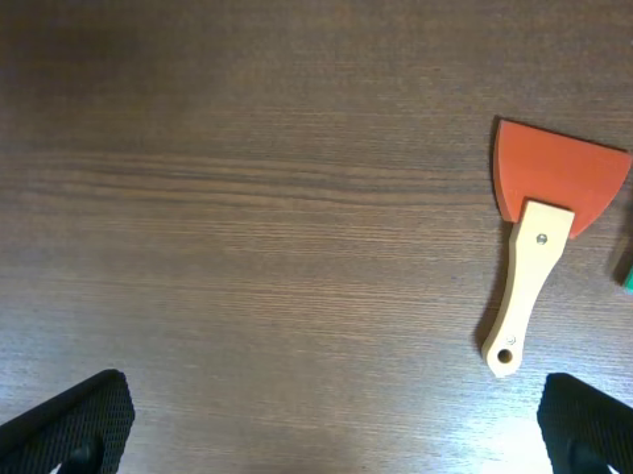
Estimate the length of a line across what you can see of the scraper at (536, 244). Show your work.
Physical size: about 18.1 cm
Edges: (502, 375), (566, 136)
Size in the image = sqrt((566 - 502)^2 + (375 - 136)^2) = 247 px
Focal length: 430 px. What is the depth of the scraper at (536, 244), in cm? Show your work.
Depth = focal length * physical size / size in the image = 430 * 18.1 / 247 = 31.5 cm
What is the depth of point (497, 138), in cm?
31.3
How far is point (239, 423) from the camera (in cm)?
34.4
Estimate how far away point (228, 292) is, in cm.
34.1
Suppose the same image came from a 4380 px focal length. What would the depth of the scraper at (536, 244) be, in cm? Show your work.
Depth = focal length * physical size / size in the image = 4380 * 18.1 / 247 = 321.0 cm
